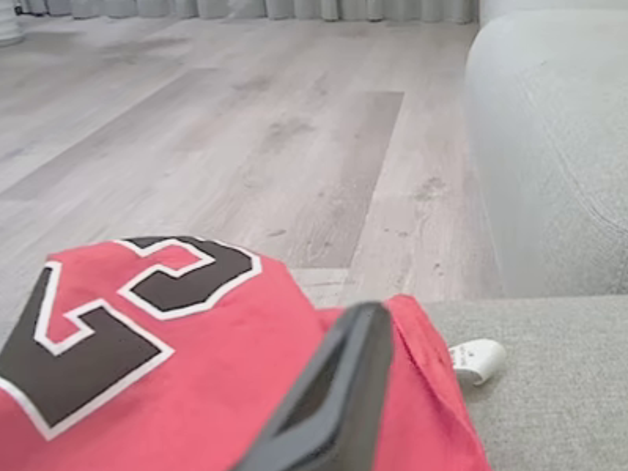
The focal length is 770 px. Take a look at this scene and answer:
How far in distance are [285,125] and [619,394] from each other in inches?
71.26

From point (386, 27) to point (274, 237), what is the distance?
2.196 m

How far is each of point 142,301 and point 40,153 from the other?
1776 millimetres

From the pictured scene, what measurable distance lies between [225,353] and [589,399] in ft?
0.460

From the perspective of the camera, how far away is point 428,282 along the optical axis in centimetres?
119.4

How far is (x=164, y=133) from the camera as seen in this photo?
2048 millimetres

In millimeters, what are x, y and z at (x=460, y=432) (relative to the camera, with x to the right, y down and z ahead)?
(43, 60, 229)

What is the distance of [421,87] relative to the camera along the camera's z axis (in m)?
2.393

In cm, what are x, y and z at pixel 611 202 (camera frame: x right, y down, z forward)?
(23.7, -2.8, 59.0)

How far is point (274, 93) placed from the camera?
238.1 centimetres

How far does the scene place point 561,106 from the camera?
82.8 centimetres

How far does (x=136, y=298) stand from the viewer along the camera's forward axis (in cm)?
26.4

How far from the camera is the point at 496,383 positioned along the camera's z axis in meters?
0.308

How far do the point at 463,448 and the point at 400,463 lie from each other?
0.020 meters

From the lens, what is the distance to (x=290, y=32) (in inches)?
131.79

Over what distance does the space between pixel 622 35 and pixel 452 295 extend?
1.513ft

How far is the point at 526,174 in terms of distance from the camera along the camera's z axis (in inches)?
31.02

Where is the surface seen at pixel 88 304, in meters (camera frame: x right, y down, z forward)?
(-0.064, 0.021, 0.255)
